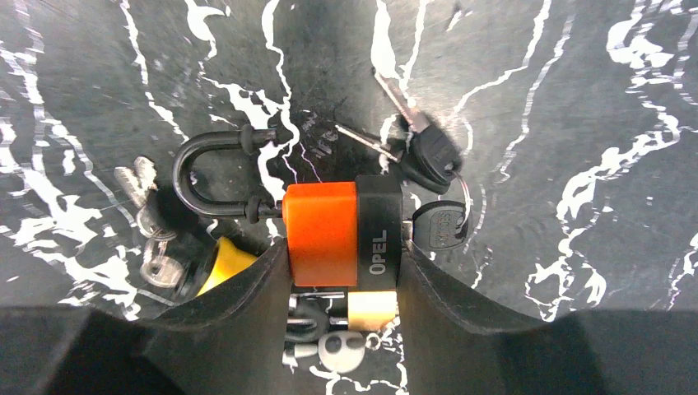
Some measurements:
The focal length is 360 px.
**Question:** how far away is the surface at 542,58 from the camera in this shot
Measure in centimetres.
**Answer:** about 15 cm

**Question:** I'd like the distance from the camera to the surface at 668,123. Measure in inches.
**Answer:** about 7 in

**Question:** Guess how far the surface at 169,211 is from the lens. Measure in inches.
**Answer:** about 7 in

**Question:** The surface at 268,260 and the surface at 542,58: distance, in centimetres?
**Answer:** about 14 cm

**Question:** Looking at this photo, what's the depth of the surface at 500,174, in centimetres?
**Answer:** about 17 cm

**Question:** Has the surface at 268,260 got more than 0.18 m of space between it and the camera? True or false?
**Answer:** false

